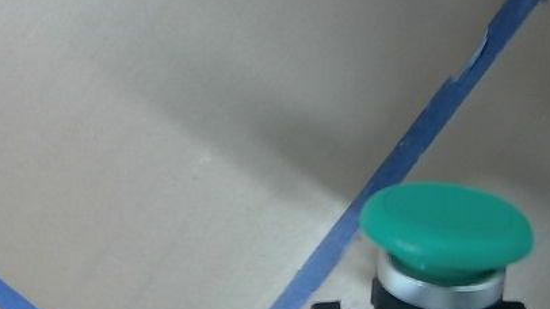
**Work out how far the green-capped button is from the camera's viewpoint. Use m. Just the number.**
0.139

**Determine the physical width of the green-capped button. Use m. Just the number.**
0.037

